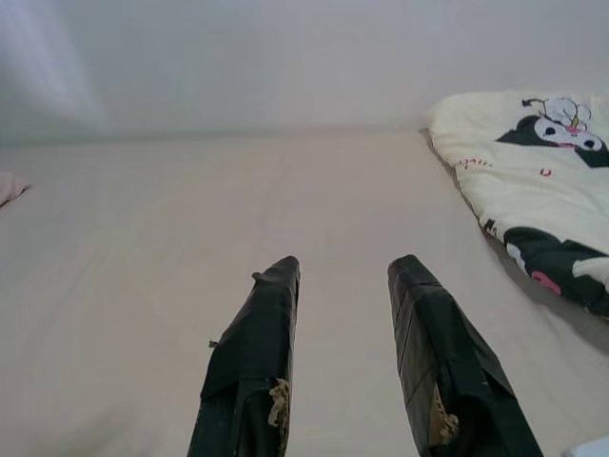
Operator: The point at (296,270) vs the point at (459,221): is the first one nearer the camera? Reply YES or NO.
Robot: YES
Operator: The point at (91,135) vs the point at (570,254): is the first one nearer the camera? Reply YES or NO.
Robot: NO
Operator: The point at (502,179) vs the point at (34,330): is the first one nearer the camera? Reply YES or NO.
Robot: NO
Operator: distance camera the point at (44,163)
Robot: 92.5 centimetres
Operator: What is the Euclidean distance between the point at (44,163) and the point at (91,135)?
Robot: 13.5 centimetres
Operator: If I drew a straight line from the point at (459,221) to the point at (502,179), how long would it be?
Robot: 10.2 centimetres
